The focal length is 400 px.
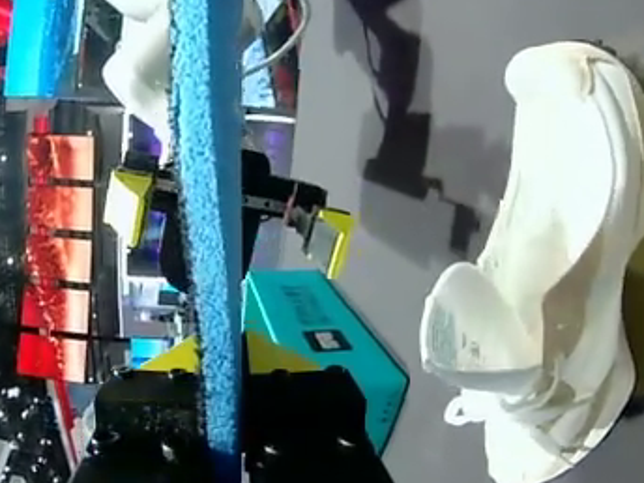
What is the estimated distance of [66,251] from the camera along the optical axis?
570.1cm

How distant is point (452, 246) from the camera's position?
398 mm

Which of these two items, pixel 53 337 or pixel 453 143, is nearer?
pixel 453 143

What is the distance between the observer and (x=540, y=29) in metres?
0.258

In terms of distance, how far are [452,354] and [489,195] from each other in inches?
8.55

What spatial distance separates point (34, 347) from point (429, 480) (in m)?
7.536

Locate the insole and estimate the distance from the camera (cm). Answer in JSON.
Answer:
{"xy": [208, 117], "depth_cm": 4.9}

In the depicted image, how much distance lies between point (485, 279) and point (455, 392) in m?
0.232

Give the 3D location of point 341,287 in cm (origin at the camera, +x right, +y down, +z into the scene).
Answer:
(3.4, 7.7, 66.3)

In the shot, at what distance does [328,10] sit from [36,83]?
6.027 ft

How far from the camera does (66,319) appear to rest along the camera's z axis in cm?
586.1

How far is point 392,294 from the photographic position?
20.11 inches

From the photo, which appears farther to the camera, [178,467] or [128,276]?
[128,276]

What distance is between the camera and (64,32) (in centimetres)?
164.9

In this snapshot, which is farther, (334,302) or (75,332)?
(75,332)

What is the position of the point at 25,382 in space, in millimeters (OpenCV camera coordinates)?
(-5285, 2909, 5542)

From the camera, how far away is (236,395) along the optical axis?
67 mm

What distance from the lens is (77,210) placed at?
18.485 ft
